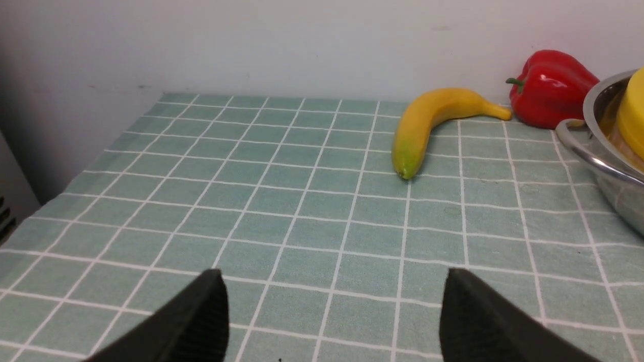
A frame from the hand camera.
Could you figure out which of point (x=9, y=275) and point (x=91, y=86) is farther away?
point (x=91, y=86)
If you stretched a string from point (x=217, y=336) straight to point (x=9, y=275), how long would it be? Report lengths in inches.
12.3
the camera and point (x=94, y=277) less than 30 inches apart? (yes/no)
yes
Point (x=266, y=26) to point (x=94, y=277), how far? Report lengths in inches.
12.6
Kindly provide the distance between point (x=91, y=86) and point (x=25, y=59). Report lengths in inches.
3.4
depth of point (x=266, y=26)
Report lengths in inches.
20.3
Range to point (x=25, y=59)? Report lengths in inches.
23.4
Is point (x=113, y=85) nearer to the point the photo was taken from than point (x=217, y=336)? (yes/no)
no
